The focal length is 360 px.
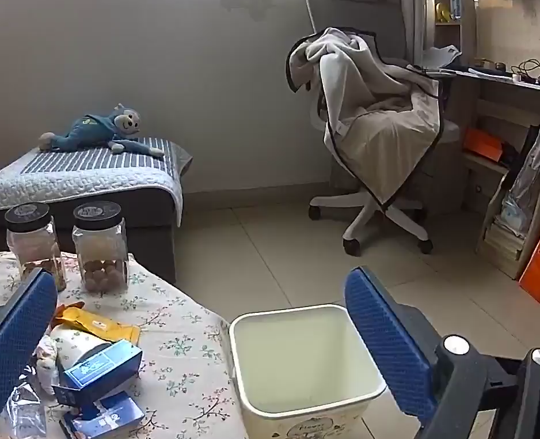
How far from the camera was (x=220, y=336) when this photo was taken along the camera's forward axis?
0.579 metres

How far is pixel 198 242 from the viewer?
1351mm

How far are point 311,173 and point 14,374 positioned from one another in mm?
1730

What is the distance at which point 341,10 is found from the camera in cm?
134.8

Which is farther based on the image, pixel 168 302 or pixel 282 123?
pixel 282 123

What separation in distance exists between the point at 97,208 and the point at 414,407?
2.130 feet

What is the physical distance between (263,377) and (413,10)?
1.596 m

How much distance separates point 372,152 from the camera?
1097mm

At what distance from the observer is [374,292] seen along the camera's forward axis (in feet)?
0.358

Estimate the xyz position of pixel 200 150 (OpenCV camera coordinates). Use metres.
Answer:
(-0.301, -0.302, 1.513)

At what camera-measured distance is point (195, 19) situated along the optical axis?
1.268 metres

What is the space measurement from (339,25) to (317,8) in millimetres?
119

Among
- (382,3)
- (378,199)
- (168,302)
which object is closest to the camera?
(168,302)

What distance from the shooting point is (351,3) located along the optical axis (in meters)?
1.364

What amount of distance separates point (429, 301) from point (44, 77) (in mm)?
1657

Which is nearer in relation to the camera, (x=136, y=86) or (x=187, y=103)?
(x=136, y=86)

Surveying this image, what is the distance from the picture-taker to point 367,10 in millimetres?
1383

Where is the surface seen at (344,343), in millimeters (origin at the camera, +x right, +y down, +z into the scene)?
(144, 231, 626)

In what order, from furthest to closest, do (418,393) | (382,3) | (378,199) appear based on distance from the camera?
(382,3)
(378,199)
(418,393)

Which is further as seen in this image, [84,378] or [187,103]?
[187,103]

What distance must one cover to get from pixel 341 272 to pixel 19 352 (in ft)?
3.955

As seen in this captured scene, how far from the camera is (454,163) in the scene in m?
1.599

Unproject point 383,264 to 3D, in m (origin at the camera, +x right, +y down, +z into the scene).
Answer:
(0.425, 0.174, 1.279)
